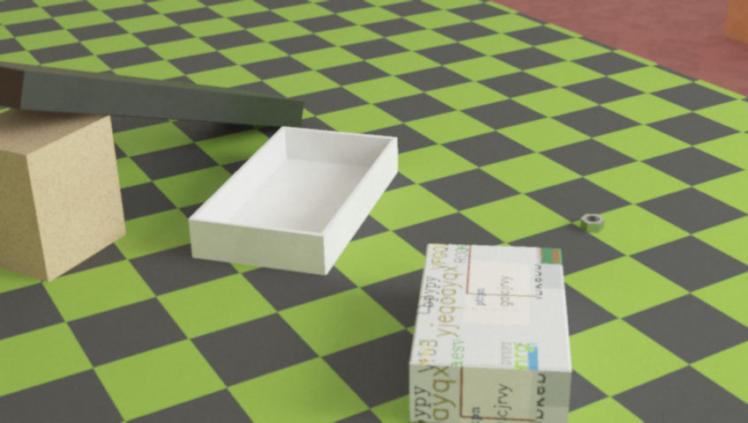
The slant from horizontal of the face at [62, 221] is 90 deg.
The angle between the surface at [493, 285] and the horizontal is 0 deg.
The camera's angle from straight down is 64 deg.
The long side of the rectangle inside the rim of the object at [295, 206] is 11.2 cm.
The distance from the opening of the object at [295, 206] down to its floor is 1.8 cm.
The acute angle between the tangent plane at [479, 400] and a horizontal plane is 90 deg.
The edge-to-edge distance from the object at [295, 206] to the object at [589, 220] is 10.1 cm.
